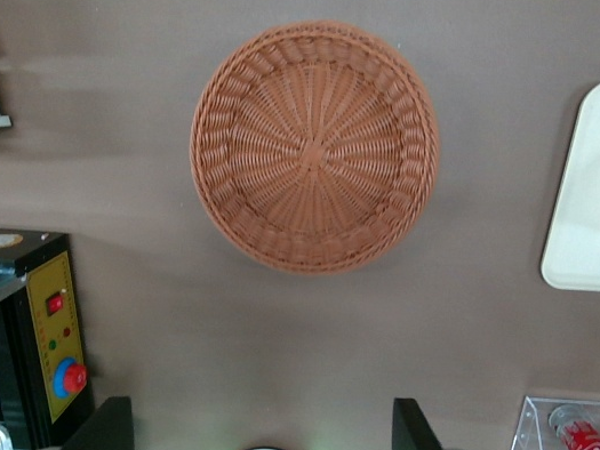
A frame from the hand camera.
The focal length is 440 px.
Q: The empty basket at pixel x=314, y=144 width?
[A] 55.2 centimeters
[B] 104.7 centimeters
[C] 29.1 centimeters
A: [C] 29.1 centimeters
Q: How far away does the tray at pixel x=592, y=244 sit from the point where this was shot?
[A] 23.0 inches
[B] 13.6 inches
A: [A] 23.0 inches
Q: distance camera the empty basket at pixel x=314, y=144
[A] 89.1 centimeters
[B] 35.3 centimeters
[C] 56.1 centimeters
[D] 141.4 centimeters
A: [C] 56.1 centimeters
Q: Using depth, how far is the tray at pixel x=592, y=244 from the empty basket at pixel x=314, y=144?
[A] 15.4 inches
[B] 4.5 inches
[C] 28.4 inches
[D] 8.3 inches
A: [A] 15.4 inches
